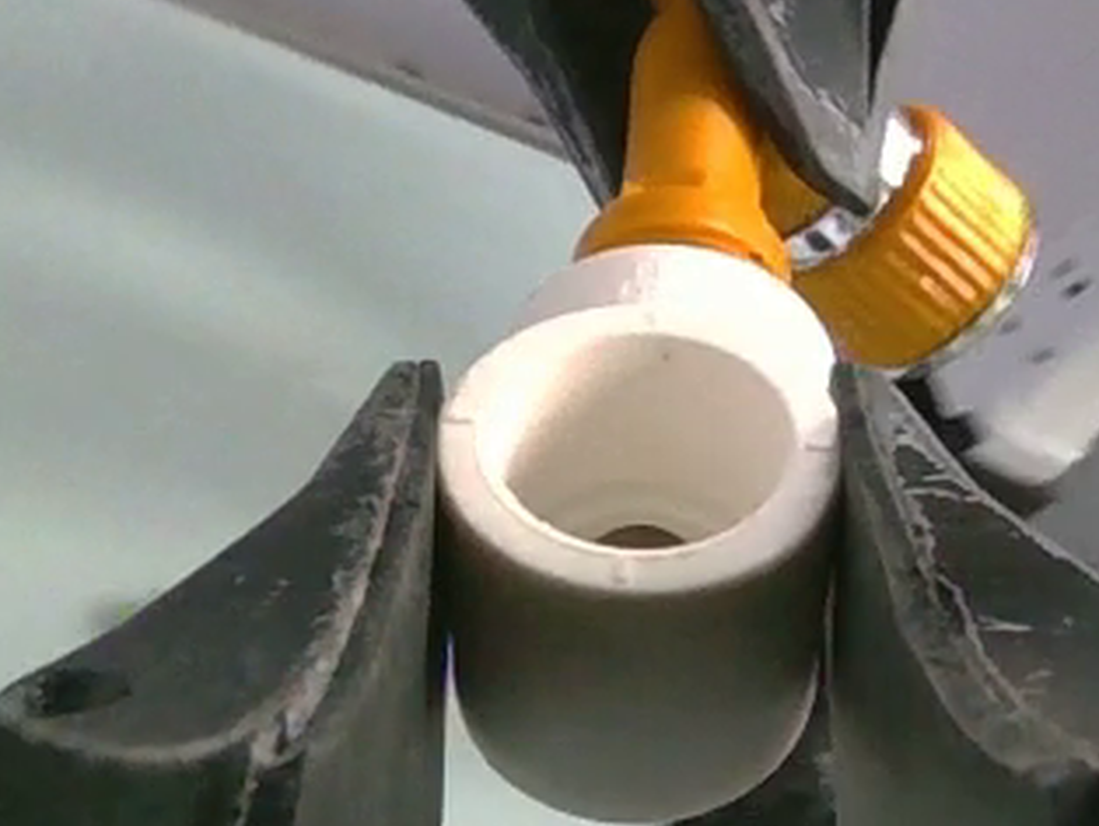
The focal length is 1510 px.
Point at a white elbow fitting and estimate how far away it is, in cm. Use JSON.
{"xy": [642, 411], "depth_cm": 13.9}
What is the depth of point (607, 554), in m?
0.121
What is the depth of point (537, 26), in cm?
22.5
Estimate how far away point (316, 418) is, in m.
0.666
